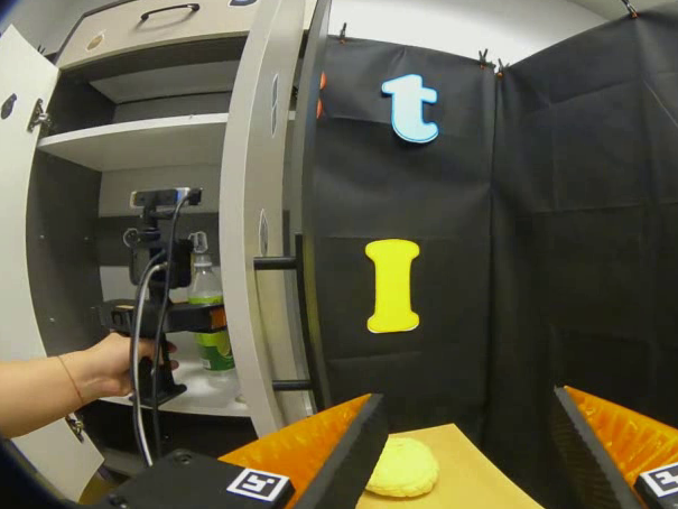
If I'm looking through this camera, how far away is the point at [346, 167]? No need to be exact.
About 114 cm from the camera.
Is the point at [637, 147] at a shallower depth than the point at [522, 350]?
Yes
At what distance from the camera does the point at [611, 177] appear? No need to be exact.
About 68 cm.
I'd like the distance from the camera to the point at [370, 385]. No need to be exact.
Maybe 115 cm.
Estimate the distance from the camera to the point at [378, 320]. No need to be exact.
Its depth is about 115 cm.
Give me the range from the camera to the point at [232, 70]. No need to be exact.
Roughly 59 cm.
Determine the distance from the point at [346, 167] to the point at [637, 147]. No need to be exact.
Straight line: 86 cm.
